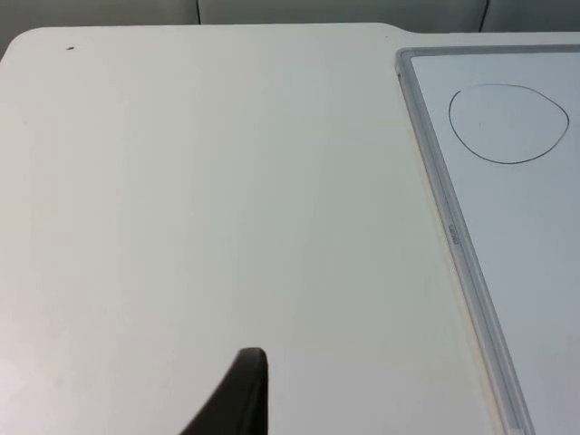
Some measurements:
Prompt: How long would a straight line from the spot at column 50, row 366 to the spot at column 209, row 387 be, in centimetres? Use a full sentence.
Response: In the real scene, the spot at column 50, row 366 and the spot at column 209, row 387 are separated by 11.7 centimetres, point to point.

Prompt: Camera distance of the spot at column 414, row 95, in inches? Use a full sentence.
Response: From the viewpoint of this photo, the spot at column 414, row 95 is 24.5 inches away.

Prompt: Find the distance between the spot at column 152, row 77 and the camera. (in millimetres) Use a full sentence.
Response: In camera coordinates, the spot at column 152, row 77 has a depth of 649 millimetres.

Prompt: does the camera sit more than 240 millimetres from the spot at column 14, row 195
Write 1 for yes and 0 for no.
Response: 1

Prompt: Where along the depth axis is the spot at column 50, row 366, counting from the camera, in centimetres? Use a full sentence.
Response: The distance from the camera to the spot at column 50, row 366 is 40.6 centimetres.

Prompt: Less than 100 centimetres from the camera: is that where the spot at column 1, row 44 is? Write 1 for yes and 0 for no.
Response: 1

